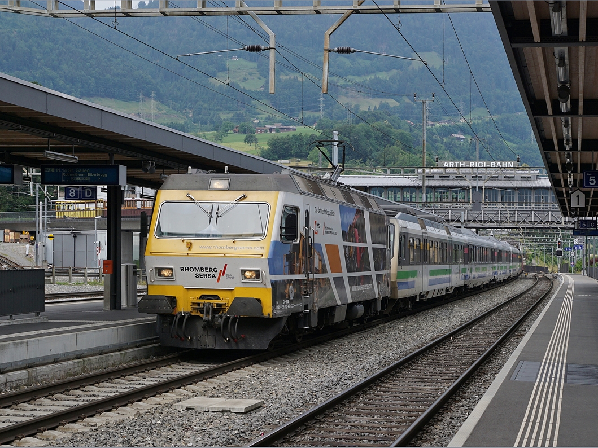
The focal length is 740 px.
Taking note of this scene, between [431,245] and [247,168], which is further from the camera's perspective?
[431,245]

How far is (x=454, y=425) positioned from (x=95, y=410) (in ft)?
13.7

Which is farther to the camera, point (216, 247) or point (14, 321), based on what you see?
point (14, 321)

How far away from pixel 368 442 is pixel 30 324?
9901mm

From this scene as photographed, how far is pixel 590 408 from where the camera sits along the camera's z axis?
28.8 feet

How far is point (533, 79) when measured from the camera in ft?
46.4

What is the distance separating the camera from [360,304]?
17.4m

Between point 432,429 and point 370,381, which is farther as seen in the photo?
point 370,381

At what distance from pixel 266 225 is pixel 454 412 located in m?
4.60

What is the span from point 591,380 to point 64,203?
65880mm

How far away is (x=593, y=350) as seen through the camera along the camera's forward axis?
46.6 feet

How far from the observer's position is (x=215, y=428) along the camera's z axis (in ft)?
26.1

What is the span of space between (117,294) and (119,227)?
1.80 meters

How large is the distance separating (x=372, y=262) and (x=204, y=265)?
6.71m

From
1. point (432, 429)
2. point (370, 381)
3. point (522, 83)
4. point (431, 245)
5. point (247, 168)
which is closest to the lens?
point (432, 429)

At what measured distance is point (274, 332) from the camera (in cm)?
1246

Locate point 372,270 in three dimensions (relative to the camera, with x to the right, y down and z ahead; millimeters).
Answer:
(1795, 1139, 18081)

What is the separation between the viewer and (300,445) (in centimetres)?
741

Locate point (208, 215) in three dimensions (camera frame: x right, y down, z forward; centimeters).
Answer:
(-154, -14, 1255)

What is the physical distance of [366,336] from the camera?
17.1 m

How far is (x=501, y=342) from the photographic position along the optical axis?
628 inches

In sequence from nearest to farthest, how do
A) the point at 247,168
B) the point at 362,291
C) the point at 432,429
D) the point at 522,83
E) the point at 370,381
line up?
the point at 432,429 < the point at 370,381 < the point at 522,83 < the point at 362,291 < the point at 247,168

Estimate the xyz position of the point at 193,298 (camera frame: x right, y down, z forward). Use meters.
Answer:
(-1.76, 1.24, 12.37)
